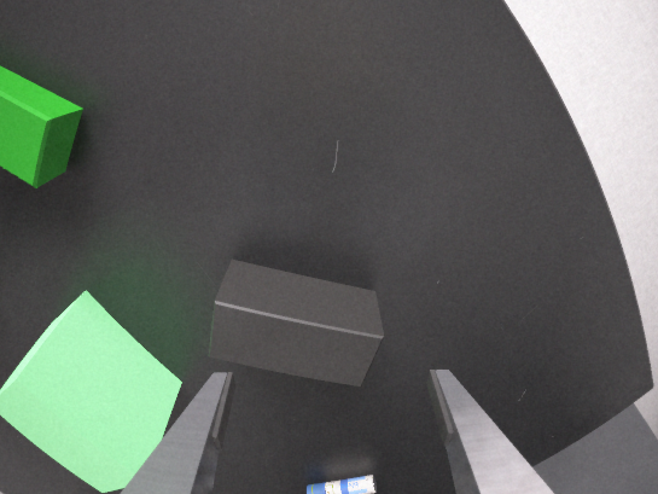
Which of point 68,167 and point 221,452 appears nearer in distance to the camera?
point 68,167

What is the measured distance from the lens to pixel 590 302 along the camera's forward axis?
189mm

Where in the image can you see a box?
(295, 324)

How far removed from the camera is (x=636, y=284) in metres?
1.20

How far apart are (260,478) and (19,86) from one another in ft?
0.95

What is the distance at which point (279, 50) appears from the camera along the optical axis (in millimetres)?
134

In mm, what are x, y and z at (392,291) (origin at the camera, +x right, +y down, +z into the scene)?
(30, 21, 182)

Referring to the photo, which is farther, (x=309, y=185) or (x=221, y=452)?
(x=221, y=452)

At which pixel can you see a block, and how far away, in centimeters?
(91, 396), 15.0 centimeters

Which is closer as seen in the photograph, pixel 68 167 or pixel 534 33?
pixel 68 167

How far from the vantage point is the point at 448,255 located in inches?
6.84

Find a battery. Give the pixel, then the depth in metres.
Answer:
(342, 488), 0.248 metres

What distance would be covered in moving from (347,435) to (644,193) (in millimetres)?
1349

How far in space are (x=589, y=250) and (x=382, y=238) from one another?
0.366 feet

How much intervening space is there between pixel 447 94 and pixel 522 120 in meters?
0.04

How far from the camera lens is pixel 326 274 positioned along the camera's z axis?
177 mm

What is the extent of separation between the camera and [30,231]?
166mm

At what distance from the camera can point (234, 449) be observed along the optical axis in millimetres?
241

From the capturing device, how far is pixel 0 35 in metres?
0.12

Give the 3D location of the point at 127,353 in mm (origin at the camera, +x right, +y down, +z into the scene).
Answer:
(-106, 56, 186)
